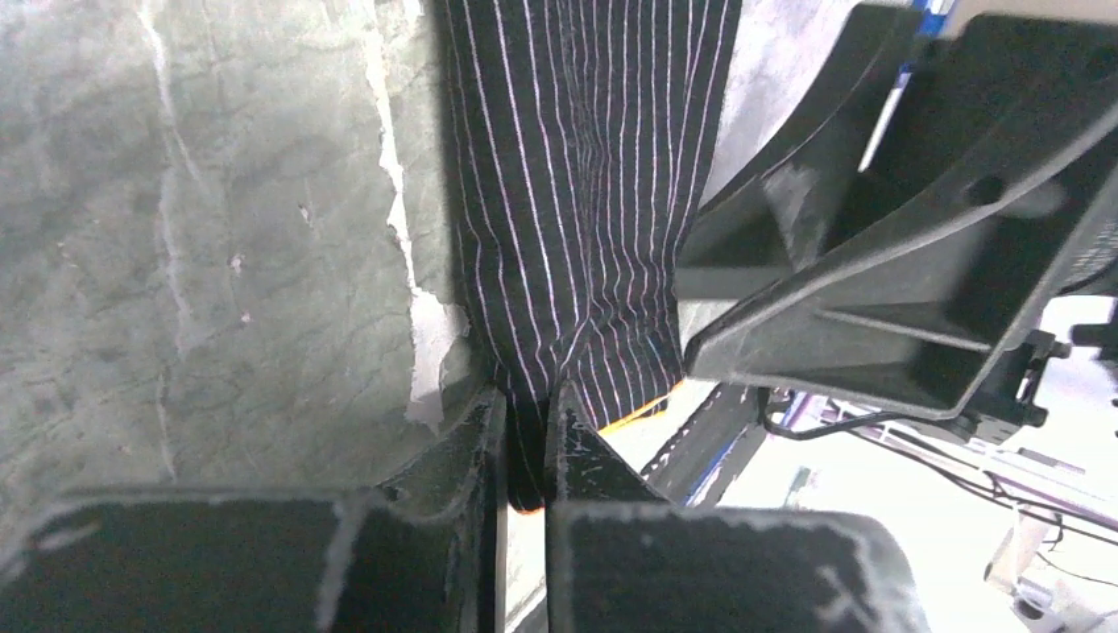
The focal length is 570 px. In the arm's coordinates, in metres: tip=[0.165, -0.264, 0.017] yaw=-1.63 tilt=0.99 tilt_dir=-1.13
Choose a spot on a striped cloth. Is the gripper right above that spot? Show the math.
Striped cloth: pixel (588, 79)
Going straight down, the gripper lands at: (505, 374)
Error right in the picture ≈ 0.028 m
Error up in the picture ≈ 0.073 m
Picture right, in the arm's axes = (cos(yaw), sin(yaw)) = (cos(-1.63), sin(-1.63)) = (-0.059, -0.998)
Picture up, in the arm's axes = (-sin(yaw), cos(yaw)) = (0.998, -0.059)
Move = error right × picture right + error up × picture up = 0.028 × (-0.059, -0.998) + 0.073 × (0.998, -0.059) = (0.071, -0.032) m
Goal = tip + move = (0.165, -0.264) + (0.071, -0.032) = (0.236, -0.296) m
Length of the move = √(0.071² + (-0.032)²) = 0.078 m
Lined up (within 0.02 m)? 0.078 ≥ 0.02, so no
